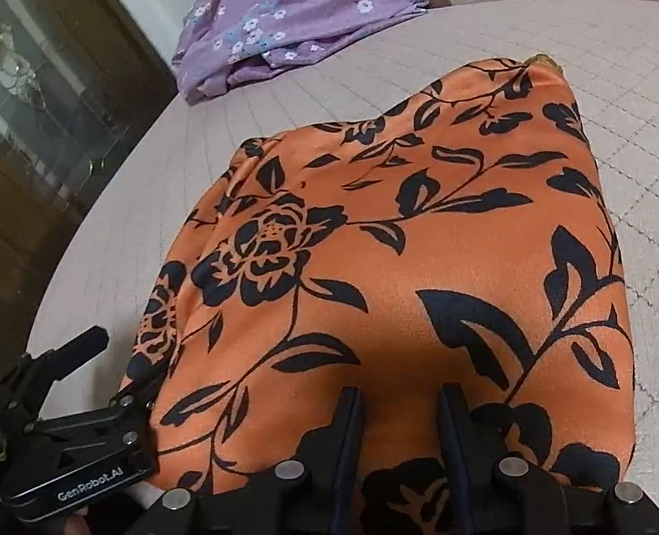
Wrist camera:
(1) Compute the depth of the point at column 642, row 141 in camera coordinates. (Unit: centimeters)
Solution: approx. 17.8 cm
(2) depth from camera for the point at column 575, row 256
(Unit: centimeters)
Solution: approx. 10.9 cm
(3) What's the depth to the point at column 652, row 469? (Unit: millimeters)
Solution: approx. 91 mm
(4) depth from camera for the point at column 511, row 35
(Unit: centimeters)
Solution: approx. 32.8 cm
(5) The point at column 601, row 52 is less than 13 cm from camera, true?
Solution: no
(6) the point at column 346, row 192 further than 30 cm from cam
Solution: no
